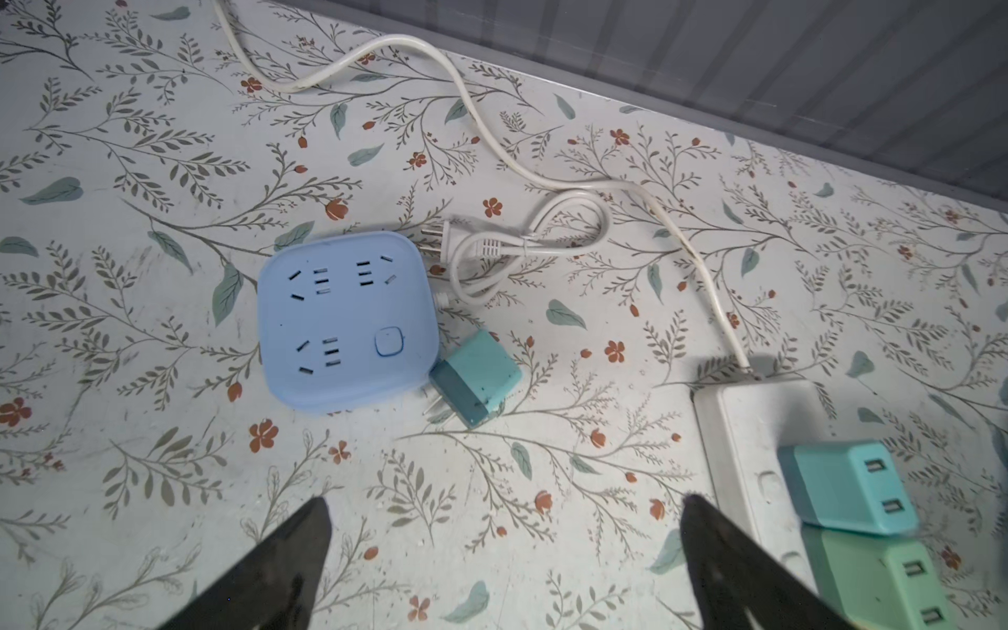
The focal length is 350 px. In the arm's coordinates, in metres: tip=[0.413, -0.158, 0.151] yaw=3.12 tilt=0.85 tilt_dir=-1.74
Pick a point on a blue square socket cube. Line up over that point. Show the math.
Blue square socket cube: pixel (344, 322)
Where the gripper would land: (466, 488)
Offset right in the picture ≈ -0.076 m
Offset up in the picture ≈ 0.086 m
Picture right, in the arm's axes = (cos(yaw), sin(yaw)) = (cos(3.12), sin(3.12)) = (-1.000, 0.022)
Picture up, in the arm's axes = (-sin(yaw), cos(yaw)) = (-0.022, -1.000)
Move = offset right × picture right + offset up × picture up = -0.076 × (-1.000, 0.022) + 0.086 × (-0.022, -1.000) = (0.074, -0.088) m
Target = tip + move = (0.413, -0.158) + (0.074, -0.088) = (0.487, -0.246) m
Distance to move = √(0.074² + (-0.088)²) = 0.115 m
Lined up before moving (within 0.02 m)? 0.115 ≥ 0.02, so no
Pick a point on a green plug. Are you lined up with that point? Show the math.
Green plug: pixel (878, 578)
Where the gripper would land: (466, 488)
Offset right in the picture ≈ 0.202 m
Offset up in the picture ≈ -0.039 m
Picture right, in the arm's axes = (cos(yaw), sin(yaw)) = (cos(3.12), sin(3.12)) = (-1.000, 0.022)
Picture up, in the arm's axes = (-sin(yaw), cos(yaw)) = (-0.022, -1.000)
Move = offset right × picture right + offset up × picture up = 0.202 × (-1.000, 0.022) + (-0.039) × (-0.022, -1.000) = (-0.201, 0.043) m
Target = tip + move = (0.413, -0.158) + (-0.201, 0.043) = (0.212, -0.115) m
Distance to move = √((-0.201)² + 0.043²) = 0.206 m
Lined up (within 0.02 m)? 0.206 ≥ 0.02, so no
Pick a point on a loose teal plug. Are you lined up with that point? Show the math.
Loose teal plug: pixel (474, 376)
Where the gripper would land: (466, 488)
Offset right in the picture ≈ 0.002 m
Offset up in the picture ≈ 0.059 m
Picture right, in the arm's axes = (cos(yaw), sin(yaw)) = (cos(3.12), sin(3.12)) = (-1.000, 0.022)
Picture up, in the arm's axes = (-sin(yaw), cos(yaw)) = (-0.022, -1.000)
Move = offset right × picture right + offset up × picture up = 0.002 × (-1.000, 0.022) + 0.059 × (-0.022, -1.000) = (-0.003, -0.059) m
Target = tip + move = (0.413, -0.158) + (-0.003, -0.059) = (0.410, -0.217) m
Distance to move = √((-0.003)² + (-0.059)²) = 0.059 m
Lined up (within 0.02 m)? 0.059 ≥ 0.02, so no
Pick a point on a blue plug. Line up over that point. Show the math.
Blue plug: pixel (848, 486)
Where the gripper would land: (466, 488)
Offset right in the picture ≈ 0.198 m
Offset up in the picture ≈ 0.000 m
Picture right, in the arm's axes = (cos(yaw), sin(yaw)) = (cos(3.12), sin(3.12)) = (-1.000, 0.022)
Picture up, in the arm's axes = (-sin(yaw), cos(yaw)) = (-0.022, -1.000)
Move = offset right × picture right + offset up × picture up = 0.198 × (-1.000, 0.022) + 0.000 × (-0.022, -1.000) = (-0.198, 0.004) m
Target = tip + move = (0.413, -0.158) + (-0.198, 0.004) = (0.215, -0.154) m
Distance to move = √((-0.198)² + 0.004²) = 0.198 m
Lined up before moving (within 0.02 m)? 0.198 ≥ 0.02, so no
